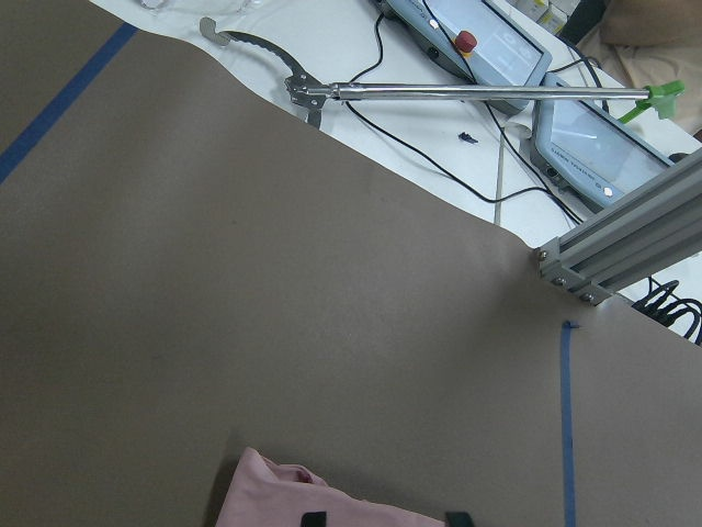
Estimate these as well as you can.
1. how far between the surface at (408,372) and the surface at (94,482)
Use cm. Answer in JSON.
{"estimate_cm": 18.7}
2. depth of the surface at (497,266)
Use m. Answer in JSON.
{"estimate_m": 0.422}
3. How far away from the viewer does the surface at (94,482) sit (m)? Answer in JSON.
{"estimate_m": 0.226}
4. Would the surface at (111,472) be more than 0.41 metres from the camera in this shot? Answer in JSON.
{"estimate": false}
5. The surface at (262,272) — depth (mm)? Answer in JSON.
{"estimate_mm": 316}
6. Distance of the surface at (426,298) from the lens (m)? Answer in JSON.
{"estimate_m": 0.370}
